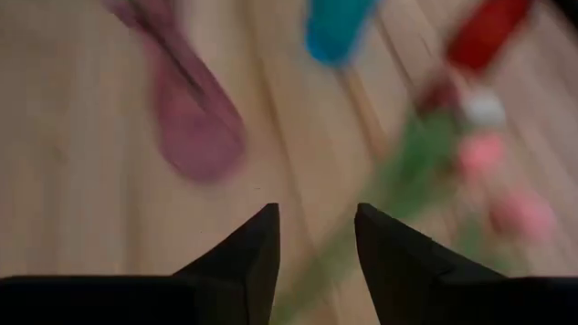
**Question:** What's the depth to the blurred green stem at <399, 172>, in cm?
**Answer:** 24.6

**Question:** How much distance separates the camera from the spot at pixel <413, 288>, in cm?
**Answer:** 6.5

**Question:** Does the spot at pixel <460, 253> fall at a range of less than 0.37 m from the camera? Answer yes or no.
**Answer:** Yes

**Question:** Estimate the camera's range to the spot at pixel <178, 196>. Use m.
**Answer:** 0.227

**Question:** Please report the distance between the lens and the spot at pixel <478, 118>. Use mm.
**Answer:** 276

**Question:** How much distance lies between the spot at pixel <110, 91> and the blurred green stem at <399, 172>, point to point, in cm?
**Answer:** 26.0

